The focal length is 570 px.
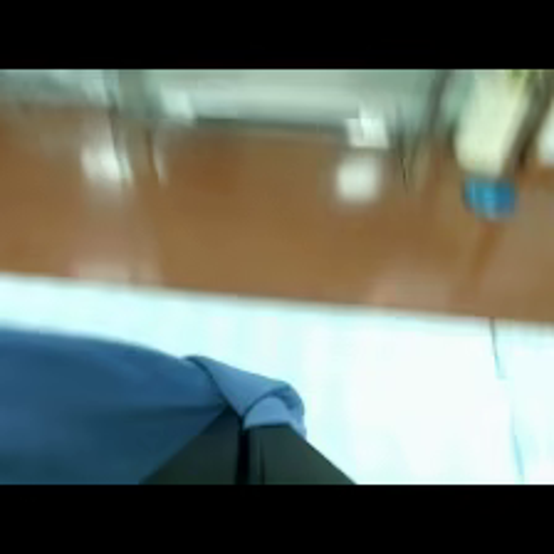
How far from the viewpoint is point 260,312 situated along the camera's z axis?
2.836 feet

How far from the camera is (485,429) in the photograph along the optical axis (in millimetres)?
723

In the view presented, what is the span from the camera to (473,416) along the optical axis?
73.5 cm

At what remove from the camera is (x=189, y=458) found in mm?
146
